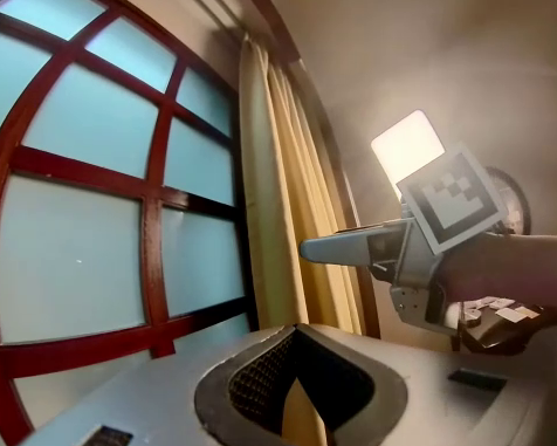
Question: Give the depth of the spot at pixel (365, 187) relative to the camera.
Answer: Depth: 112.9 cm.

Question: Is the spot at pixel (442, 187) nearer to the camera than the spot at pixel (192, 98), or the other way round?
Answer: The spot at pixel (442, 187) is closer to the camera.

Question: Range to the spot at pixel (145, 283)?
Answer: Its depth is about 26.5 cm.

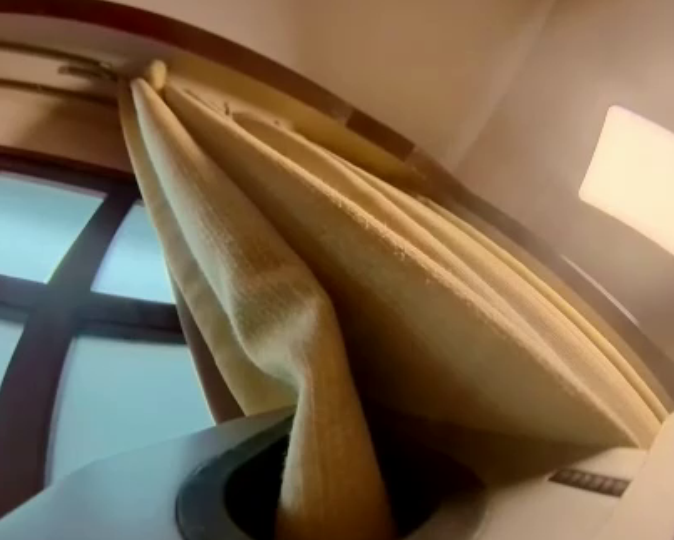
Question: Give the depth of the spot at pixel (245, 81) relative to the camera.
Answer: Depth: 53.7 cm.

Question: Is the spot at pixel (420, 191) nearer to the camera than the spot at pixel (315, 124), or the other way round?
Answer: The spot at pixel (315, 124) is closer to the camera.

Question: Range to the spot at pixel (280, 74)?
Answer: Its depth is about 55.0 cm.

